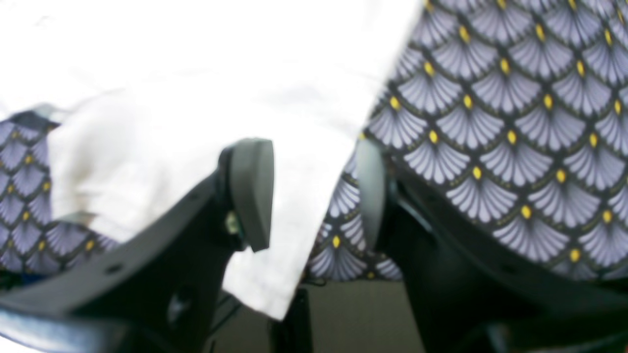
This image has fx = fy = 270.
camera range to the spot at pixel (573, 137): 0.149 metres
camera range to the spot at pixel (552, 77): 0.154 metres
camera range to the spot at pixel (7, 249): 0.200 metres
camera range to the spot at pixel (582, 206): 0.145 metres
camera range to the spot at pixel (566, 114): 0.151 metres
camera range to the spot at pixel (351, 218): 0.168 metres
